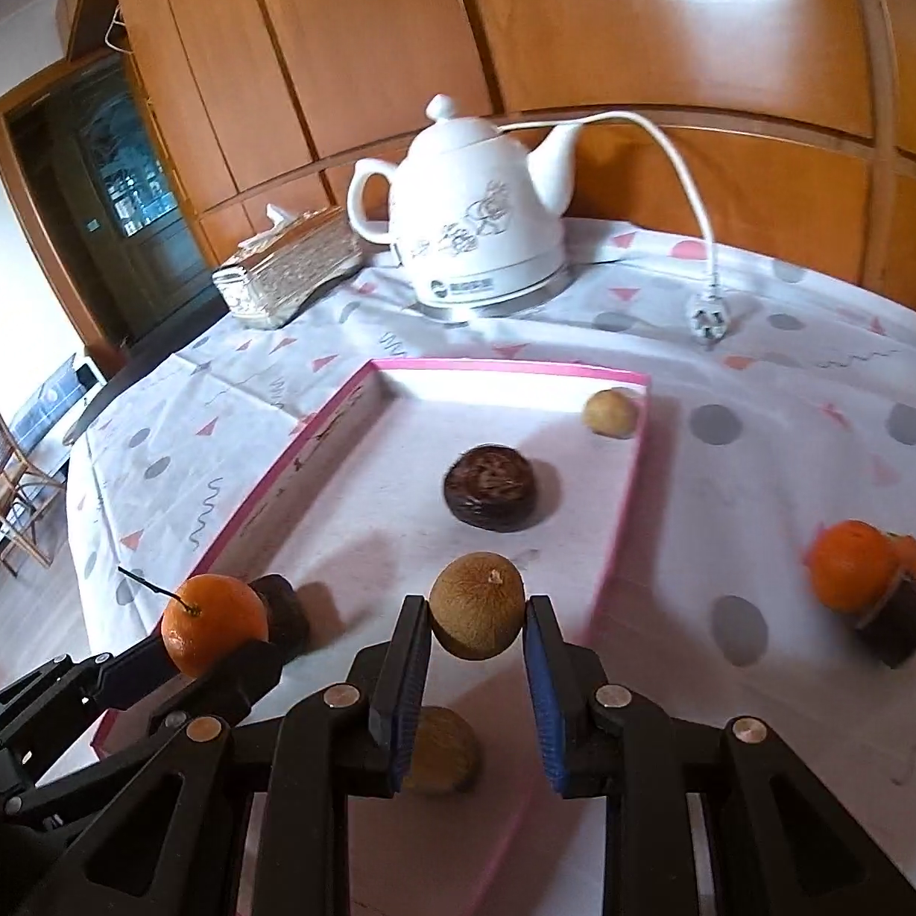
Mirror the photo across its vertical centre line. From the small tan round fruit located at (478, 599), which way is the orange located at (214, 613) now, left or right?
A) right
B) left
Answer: A)
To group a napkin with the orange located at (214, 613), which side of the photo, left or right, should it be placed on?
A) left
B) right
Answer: A)
